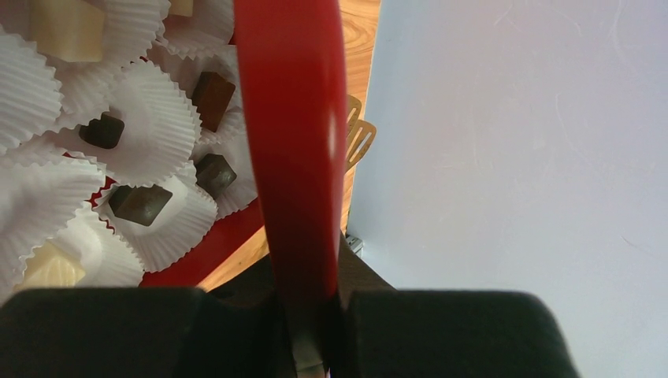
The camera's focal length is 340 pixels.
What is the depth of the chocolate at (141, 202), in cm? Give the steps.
Actual size: about 3.0 cm
Edge pixels: (113, 193), (161, 209)
Size in pixels = sqrt((161 - 113)^2 + (209 - 193)^2) = 51 px
Depth = focal length * actual size / size in pixels = 340 * 3.0 / 51 = 20.0 cm
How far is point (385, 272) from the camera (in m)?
0.66
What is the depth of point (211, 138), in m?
0.23
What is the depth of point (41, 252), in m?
0.17
